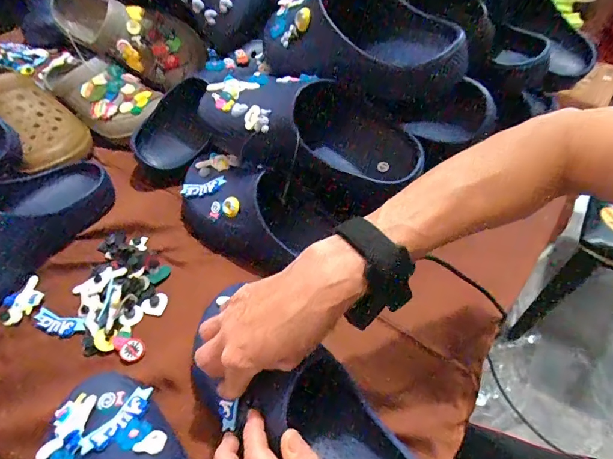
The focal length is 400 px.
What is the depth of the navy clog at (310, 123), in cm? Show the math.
Endpoints: (198, 111), (423, 149)
True size: about 26.4 cm
Size in the image = sqrt((423 - 198)^2 + (149 - 111)^2) = 228 px
Distance from the camera = focal length * true size / size in the image = 400 * 26.4 / 228 = 46.3 cm
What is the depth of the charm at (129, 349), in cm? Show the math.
Endpoints: (118, 352), (145, 352)
True size: about 2.9 cm
Size in the image = 145 - 118 = 27 px
Distance from the camera = focal length * true size / size in the image = 400 * 2.9 / 27 = 43.0 cm
